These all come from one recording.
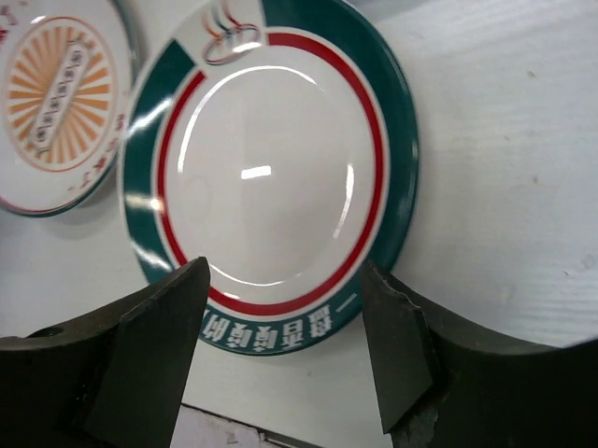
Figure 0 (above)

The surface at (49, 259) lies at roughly 32.9 cm from the camera.
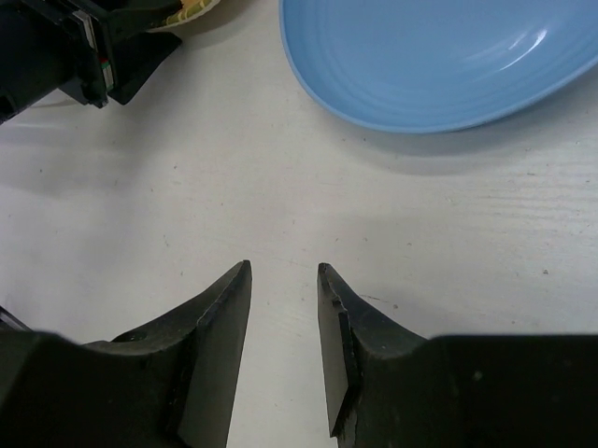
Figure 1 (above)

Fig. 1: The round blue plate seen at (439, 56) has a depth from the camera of 18.9 cm.
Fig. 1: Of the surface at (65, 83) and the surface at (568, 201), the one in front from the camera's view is the surface at (568, 201).
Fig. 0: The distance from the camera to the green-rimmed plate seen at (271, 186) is 20.7 cm.
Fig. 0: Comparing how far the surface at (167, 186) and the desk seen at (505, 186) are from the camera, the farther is the surface at (167, 186).
